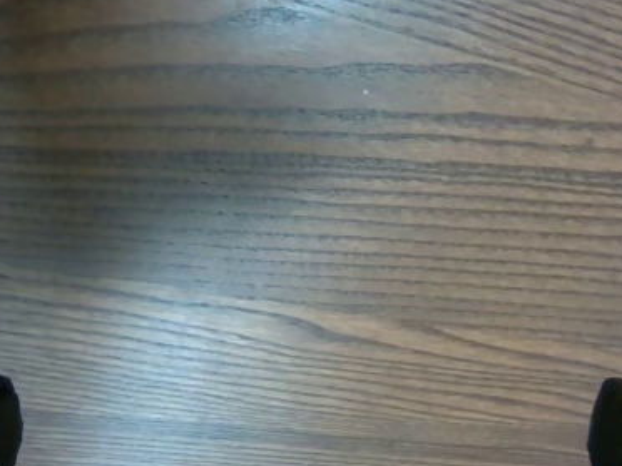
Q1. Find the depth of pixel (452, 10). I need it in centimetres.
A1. 20.0 centimetres

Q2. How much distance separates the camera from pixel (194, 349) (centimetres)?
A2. 24.6 centimetres

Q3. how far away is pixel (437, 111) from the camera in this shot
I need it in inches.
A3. 8.5 inches

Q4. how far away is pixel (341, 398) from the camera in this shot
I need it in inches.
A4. 10.8 inches

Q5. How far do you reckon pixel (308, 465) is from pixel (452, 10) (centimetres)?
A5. 23.2 centimetres

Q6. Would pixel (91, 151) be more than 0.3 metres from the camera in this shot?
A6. no

